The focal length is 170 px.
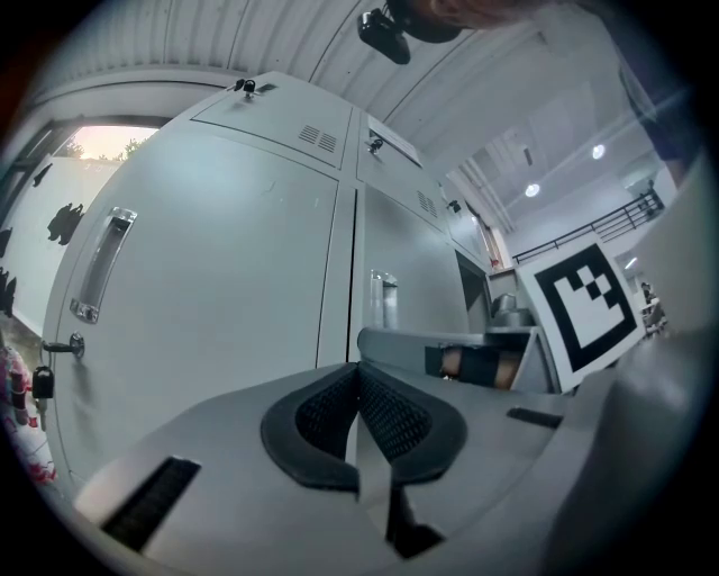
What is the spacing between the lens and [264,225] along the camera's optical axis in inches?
6.11

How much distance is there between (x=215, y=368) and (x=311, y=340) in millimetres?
84

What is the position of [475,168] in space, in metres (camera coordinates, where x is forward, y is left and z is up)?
(3.071, -2.805, 2.756)

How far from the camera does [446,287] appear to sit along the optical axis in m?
0.306

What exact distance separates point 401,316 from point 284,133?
0.336 meters

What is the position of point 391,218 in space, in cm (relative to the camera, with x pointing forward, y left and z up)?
(27.4, -5.8, 11.1)

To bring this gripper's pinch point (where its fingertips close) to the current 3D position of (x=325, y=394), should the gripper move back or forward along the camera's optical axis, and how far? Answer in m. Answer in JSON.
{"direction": "back", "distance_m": 0.037}

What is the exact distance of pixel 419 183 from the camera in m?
0.403

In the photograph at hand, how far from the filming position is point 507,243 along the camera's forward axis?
4.466 m

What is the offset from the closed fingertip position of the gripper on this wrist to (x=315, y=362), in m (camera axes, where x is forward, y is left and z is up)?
(0.033, 0.046, -0.017)

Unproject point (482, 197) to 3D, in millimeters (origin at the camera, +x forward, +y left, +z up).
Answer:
(3728, -3424, 2381)

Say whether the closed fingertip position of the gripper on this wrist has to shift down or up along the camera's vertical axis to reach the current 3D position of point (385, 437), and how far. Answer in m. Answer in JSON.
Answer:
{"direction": "down", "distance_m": 0.028}

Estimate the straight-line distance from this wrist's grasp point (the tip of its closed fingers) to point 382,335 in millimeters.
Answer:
27

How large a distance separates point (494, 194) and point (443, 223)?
529.5 cm

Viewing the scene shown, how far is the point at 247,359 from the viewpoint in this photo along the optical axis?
0.377 ft

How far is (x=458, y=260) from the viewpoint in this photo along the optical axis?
1.380 ft

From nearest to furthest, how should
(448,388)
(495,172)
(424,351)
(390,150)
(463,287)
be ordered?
(448,388) → (424,351) → (390,150) → (463,287) → (495,172)

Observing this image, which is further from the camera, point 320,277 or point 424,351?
point 320,277

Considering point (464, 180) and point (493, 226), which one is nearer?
point (464, 180)

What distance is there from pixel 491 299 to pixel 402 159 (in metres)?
0.518

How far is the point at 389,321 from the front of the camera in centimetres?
20.3

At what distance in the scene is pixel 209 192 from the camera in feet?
0.425

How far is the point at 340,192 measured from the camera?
0.228 m

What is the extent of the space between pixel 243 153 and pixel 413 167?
45.3cm

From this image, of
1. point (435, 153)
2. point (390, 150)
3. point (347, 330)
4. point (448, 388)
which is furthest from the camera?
point (435, 153)

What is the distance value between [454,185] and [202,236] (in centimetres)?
90.2
